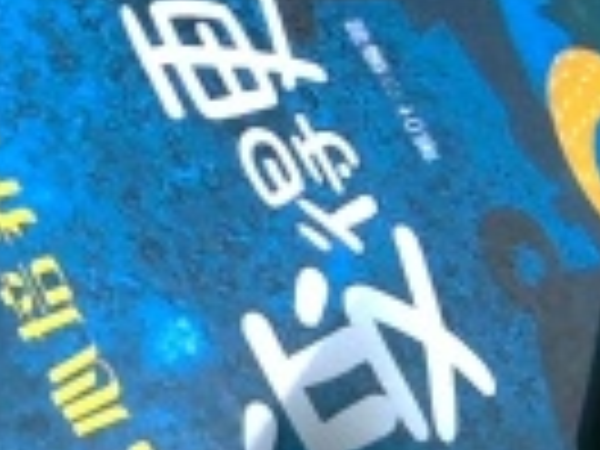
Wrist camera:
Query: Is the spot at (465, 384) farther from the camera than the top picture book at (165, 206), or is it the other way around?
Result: My answer is the spot at (465, 384).
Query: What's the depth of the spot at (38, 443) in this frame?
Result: That's 7.5 centimeters.
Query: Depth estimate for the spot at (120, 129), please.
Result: Somewhere near 9.7 centimeters.
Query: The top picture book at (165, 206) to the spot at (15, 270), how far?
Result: approx 2.0 centimeters
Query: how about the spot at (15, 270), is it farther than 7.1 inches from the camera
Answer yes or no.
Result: No.
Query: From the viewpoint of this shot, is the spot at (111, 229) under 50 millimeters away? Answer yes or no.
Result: No.
